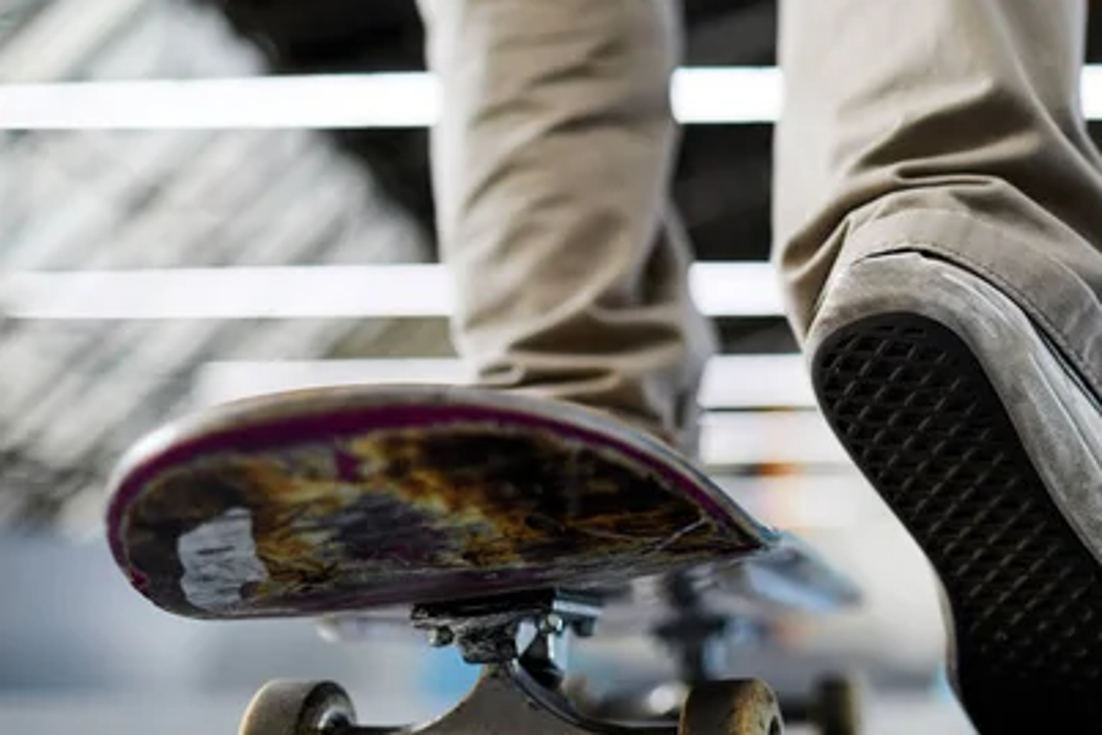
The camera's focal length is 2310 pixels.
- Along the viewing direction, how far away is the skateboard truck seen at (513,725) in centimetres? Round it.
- 88 cm
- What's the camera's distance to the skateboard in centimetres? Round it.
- 85 cm
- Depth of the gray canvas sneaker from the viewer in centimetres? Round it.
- 81 cm
